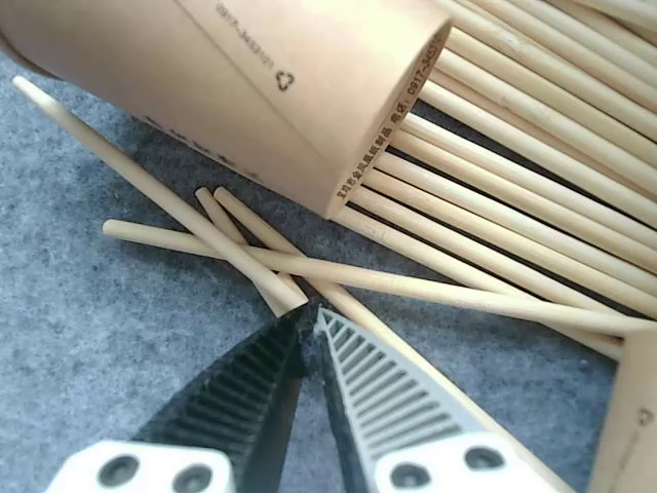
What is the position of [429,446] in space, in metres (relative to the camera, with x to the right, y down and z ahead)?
(0.016, 0.030, 0.071)

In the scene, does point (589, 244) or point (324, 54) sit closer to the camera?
point (324, 54)

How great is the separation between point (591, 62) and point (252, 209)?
0.107 metres

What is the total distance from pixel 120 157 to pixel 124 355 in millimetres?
60

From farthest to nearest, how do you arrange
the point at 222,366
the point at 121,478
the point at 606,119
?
the point at 606,119 > the point at 222,366 > the point at 121,478

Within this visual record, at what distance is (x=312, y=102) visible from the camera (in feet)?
0.286

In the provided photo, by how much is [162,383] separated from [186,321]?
19mm

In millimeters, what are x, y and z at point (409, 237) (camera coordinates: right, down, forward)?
(23, -3, 134)

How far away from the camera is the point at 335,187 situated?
9.5cm

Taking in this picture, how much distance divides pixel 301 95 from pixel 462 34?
74 mm

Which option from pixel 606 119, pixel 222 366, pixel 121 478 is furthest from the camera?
pixel 606 119

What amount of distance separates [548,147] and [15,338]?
17.1 centimetres

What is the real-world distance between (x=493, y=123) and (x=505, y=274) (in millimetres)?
43

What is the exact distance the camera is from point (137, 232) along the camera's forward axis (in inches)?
5.53

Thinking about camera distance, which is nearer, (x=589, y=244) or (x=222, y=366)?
(x=222, y=366)

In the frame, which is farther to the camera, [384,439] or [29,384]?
[29,384]

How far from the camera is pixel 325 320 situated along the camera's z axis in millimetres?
119

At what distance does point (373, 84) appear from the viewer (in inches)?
3.33

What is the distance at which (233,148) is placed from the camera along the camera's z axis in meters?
0.100

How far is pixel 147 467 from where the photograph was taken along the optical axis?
0.225 ft

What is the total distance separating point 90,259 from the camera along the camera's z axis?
0.147m

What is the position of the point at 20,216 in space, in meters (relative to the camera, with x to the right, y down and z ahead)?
(-0.100, -0.010, 0.151)

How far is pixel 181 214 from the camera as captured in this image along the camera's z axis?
0.444 ft
